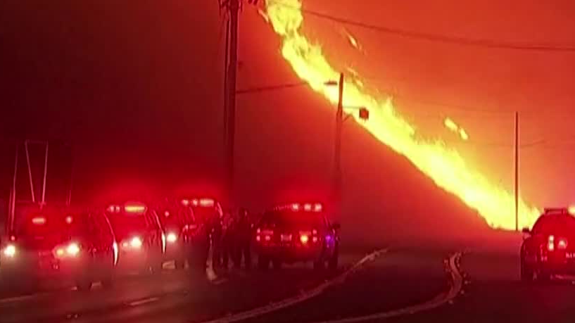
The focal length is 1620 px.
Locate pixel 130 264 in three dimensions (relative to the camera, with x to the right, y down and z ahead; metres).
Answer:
(-4.37, 2.88, 45.23)

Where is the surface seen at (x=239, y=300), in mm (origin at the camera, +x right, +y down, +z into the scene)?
(-965, 2815, 32701)

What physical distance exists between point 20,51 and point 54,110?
3376mm

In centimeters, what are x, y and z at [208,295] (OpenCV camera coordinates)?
(-168, 286, 3460)

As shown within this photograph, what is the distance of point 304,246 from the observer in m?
46.7

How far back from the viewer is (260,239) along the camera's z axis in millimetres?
47486

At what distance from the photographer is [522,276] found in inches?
1681

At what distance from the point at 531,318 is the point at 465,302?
4502 millimetres

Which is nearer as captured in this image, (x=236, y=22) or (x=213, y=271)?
(x=213, y=271)

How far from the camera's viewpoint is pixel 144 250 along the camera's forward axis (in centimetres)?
4634

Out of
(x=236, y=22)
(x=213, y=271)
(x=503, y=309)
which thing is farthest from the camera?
(x=236, y=22)

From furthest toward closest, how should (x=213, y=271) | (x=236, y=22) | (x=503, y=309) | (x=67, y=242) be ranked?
(x=236, y=22) > (x=213, y=271) > (x=67, y=242) > (x=503, y=309)

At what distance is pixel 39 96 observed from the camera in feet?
259

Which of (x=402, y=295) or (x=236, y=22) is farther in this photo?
(x=236, y=22)

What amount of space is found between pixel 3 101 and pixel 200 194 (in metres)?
9.43

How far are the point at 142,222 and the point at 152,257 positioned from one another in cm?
105

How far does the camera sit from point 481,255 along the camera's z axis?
62372mm

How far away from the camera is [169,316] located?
2798cm

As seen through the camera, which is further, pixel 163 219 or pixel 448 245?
pixel 448 245

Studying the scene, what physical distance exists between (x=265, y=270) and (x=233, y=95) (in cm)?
1685

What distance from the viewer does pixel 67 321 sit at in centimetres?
2652

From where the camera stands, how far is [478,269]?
161ft

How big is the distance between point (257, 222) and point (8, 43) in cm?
3130
